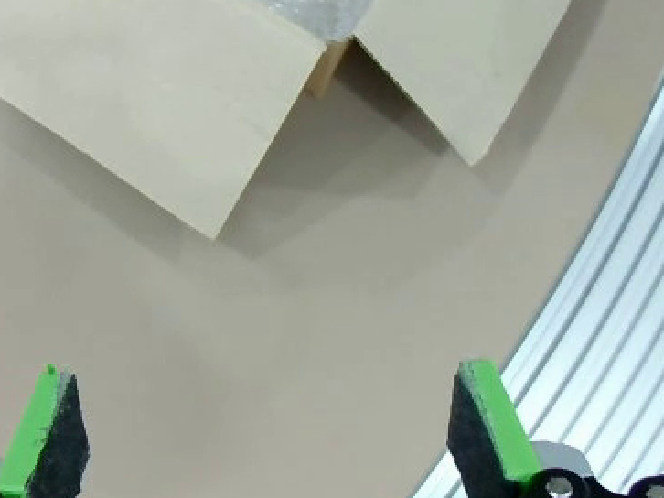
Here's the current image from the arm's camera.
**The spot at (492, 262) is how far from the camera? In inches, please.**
16.5 inches

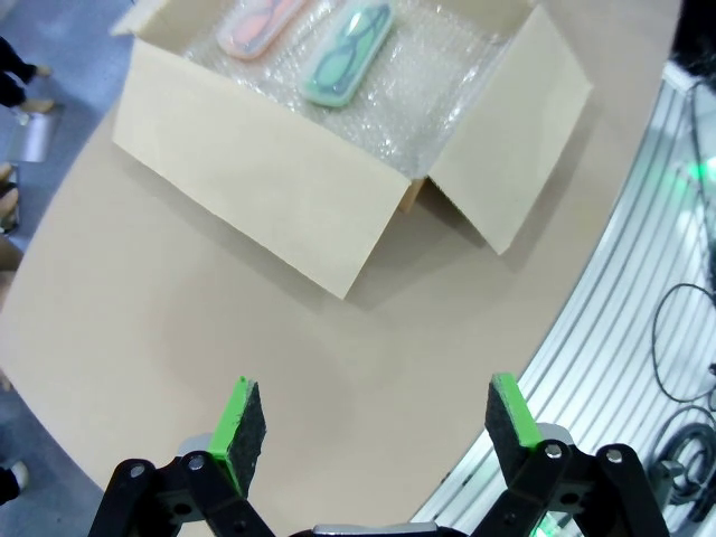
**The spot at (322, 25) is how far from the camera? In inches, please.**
16.9 inches

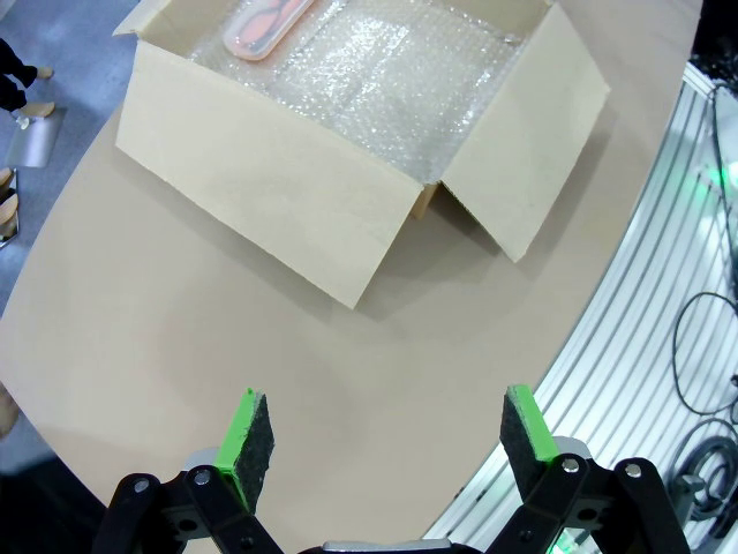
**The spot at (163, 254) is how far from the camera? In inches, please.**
16.5 inches

